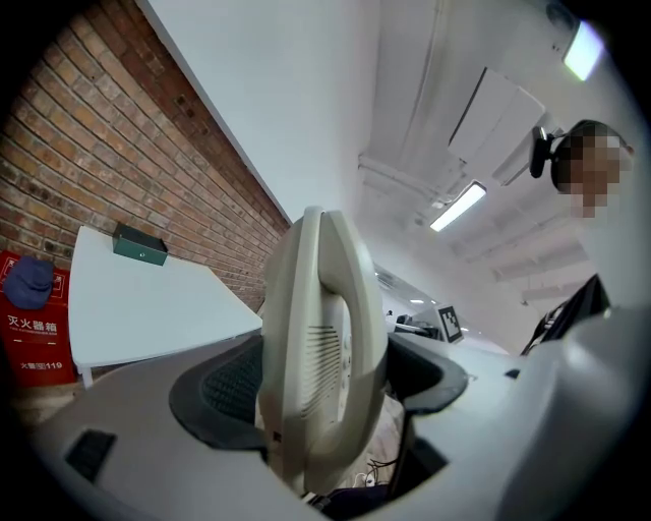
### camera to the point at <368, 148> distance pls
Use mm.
Around 1958 mm

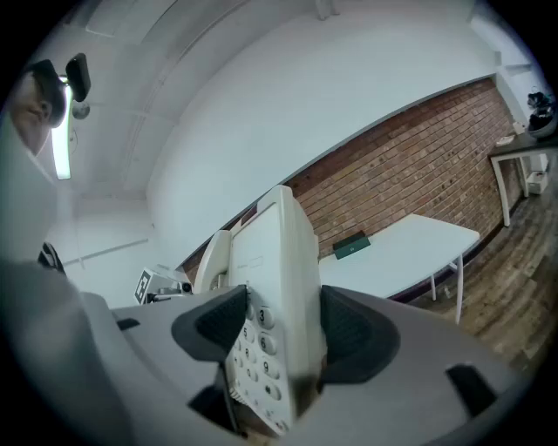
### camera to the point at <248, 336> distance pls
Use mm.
Around 88 mm

